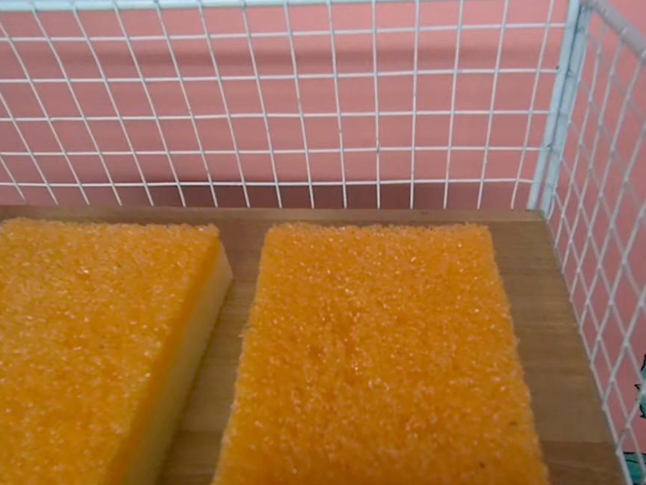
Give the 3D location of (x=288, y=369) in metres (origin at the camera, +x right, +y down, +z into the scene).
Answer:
(-0.008, 0.028, 0.114)

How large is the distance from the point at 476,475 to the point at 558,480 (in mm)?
32

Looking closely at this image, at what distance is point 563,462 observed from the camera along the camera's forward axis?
4.38 inches

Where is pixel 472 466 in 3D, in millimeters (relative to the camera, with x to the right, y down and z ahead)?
(30, 42, 93)

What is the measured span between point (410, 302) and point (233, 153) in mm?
289

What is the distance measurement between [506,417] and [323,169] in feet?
0.980

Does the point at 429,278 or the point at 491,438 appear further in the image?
the point at 429,278

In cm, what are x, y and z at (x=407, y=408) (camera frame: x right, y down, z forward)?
(1.9, 3.4, 10.4)

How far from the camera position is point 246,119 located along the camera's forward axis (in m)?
0.382

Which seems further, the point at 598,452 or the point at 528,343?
the point at 528,343

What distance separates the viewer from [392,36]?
32.4 cm

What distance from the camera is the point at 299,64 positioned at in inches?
13.82

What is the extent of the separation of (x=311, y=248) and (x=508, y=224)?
0.082m

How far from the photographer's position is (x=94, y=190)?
43.8 centimetres

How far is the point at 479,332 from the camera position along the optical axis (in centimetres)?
11.8

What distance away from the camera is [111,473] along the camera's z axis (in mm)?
102

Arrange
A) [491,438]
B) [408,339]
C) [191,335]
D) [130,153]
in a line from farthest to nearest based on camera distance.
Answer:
[130,153], [191,335], [408,339], [491,438]

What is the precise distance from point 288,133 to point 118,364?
277mm

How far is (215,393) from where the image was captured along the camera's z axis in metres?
0.138

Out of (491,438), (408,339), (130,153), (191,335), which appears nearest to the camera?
(491,438)

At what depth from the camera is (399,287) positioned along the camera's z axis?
13.1cm

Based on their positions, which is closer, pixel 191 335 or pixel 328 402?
pixel 328 402

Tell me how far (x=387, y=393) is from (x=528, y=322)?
6.3 centimetres
